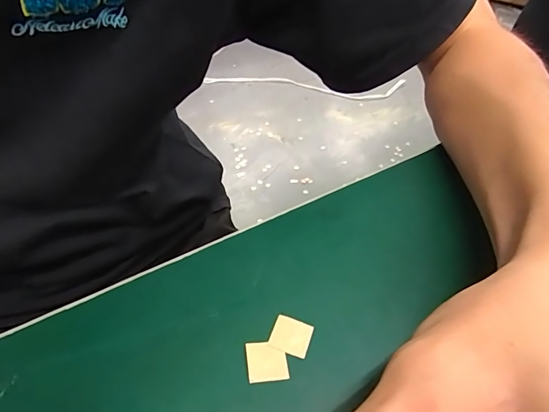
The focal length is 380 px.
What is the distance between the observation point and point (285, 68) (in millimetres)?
2012

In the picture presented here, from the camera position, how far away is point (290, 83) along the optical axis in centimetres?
184.2

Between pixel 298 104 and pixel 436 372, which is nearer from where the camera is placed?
pixel 436 372

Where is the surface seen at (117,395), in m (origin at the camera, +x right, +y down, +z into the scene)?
(-0.057, 0.069, 0.137)

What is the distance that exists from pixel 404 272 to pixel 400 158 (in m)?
1.47

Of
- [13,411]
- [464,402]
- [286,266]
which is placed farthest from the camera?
[286,266]

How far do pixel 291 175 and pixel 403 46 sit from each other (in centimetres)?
112.3

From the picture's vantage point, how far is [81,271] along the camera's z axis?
35.0 centimetres

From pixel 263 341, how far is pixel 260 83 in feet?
5.92

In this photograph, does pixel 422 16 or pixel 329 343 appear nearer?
pixel 329 343

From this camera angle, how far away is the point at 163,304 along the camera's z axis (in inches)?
6.38

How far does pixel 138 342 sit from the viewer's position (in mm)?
152

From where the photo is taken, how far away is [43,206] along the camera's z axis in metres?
0.31

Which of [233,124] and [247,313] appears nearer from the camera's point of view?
[247,313]

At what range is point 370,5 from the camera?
252mm

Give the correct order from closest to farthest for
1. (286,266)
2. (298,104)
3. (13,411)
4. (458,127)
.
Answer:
(13,411)
(286,266)
(458,127)
(298,104)

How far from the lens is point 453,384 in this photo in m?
0.10

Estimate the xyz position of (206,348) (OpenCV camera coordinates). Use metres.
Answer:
(-0.027, 0.056, 0.149)

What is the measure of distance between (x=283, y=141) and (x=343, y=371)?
1427mm

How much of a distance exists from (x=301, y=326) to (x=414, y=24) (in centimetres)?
22.0

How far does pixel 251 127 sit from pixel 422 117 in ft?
2.56

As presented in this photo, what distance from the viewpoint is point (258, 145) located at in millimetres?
1507

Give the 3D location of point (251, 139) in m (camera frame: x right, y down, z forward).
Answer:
(-0.094, -0.270, 1.541)
